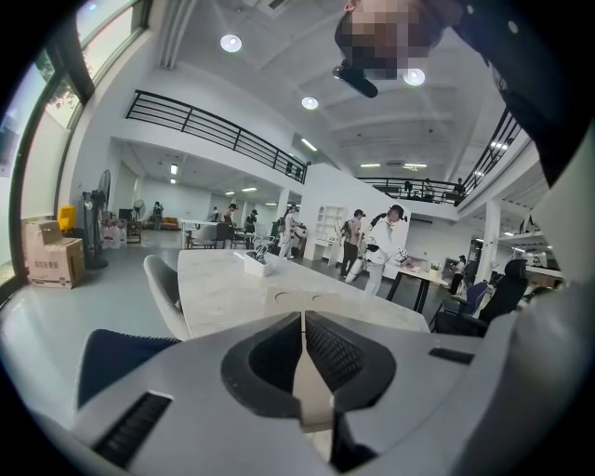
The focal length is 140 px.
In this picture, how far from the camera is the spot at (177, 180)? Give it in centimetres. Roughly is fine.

442cm.

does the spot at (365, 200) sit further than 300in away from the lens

No.

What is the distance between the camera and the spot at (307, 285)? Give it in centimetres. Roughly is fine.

Looks like 61cm.

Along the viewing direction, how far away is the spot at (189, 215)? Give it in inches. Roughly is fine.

Maybe 201in.

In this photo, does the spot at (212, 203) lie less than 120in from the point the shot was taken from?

No.

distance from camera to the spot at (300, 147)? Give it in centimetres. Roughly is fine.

Depth: 660cm.

